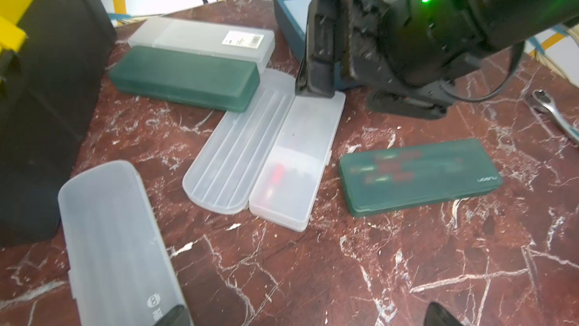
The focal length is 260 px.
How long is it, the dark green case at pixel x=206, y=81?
20.1 centimetres.

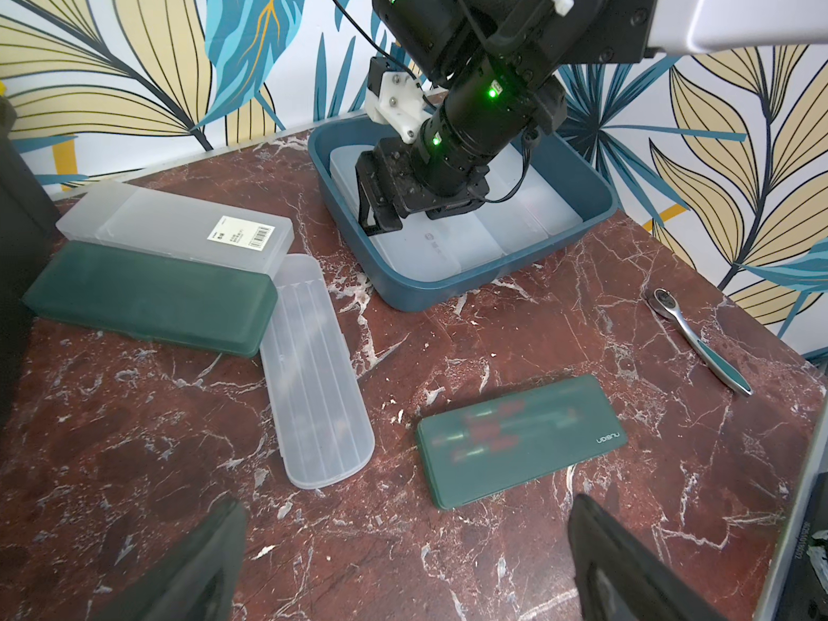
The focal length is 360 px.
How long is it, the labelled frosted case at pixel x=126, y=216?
21.9 centimetres.

